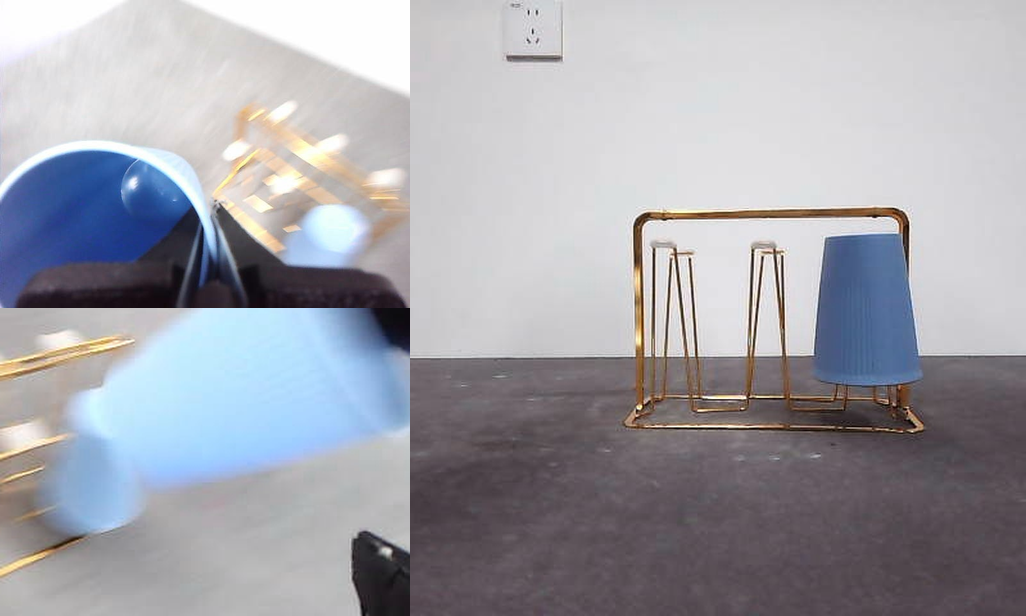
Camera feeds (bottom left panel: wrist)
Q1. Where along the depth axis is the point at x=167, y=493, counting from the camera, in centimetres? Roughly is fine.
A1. About 65 cm.

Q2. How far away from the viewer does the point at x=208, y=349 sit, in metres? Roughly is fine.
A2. About 0.30 m.

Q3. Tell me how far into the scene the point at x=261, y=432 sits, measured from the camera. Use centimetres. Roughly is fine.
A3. About 30 cm.

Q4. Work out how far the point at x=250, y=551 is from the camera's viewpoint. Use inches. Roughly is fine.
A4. About 25 in.

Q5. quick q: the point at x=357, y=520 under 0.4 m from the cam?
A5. No.

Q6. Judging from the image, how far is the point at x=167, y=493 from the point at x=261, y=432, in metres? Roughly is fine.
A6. About 0.36 m.

